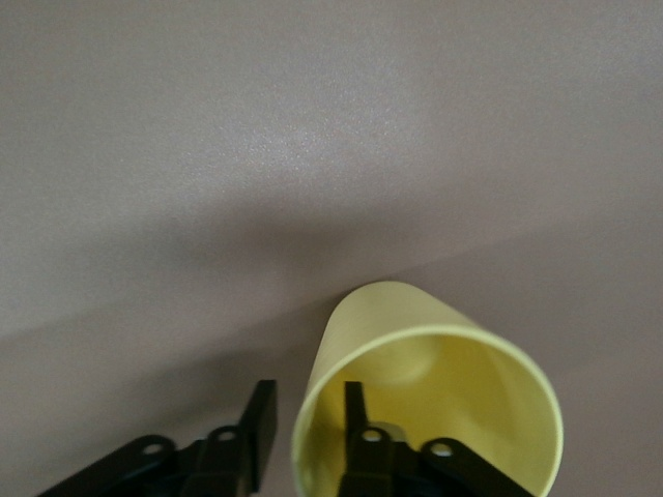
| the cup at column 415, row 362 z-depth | 7.5 inches. |
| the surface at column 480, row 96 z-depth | 7.1 inches. |
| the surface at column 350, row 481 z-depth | 3.5 inches. |
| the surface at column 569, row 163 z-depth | 7.5 inches. |
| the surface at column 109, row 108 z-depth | 6.5 inches. |
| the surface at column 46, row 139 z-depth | 6.5 inches. |
